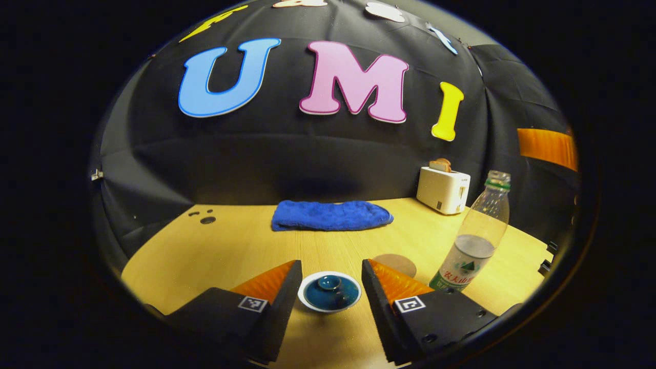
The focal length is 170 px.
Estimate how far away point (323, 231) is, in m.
0.423
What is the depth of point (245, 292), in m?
0.074
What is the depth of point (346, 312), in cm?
16.4
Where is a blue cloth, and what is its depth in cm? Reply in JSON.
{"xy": [354, 216], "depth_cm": 48.5}
